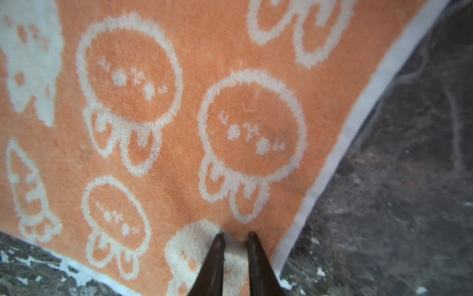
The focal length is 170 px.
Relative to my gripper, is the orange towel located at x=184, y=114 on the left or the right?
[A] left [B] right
[A] left

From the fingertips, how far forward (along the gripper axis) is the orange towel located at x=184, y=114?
17 millimetres

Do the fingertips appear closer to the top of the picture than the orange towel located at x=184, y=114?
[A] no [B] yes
[A] no

